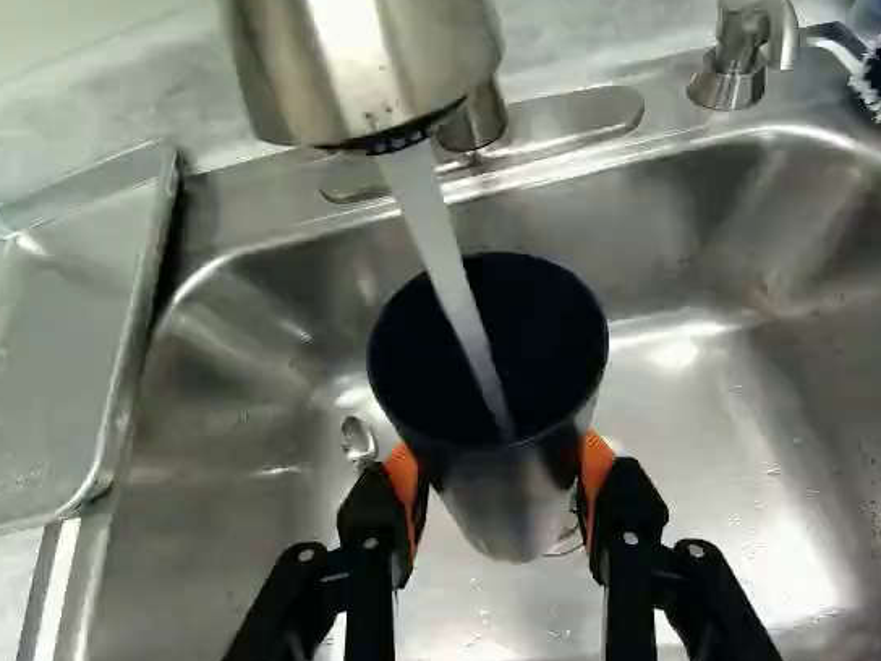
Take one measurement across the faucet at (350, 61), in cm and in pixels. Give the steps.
True size ≈ 4.6 cm
Edge pixels: (235, 61), (499, 61)
Apparent size = 499 - 235 = 264 px
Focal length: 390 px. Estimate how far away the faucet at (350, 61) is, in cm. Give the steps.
Distance from the camera = focal length * true size / apparent size = 390 * 4.6 / 264 = 6.8 cm
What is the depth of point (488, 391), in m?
0.154
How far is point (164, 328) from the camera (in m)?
0.286
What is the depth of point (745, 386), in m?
0.399
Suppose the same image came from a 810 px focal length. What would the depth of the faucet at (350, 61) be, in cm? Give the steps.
Distance from the camera = focal length * true size / apparent size = 810 * 4.6 / 264 = 14.1 cm
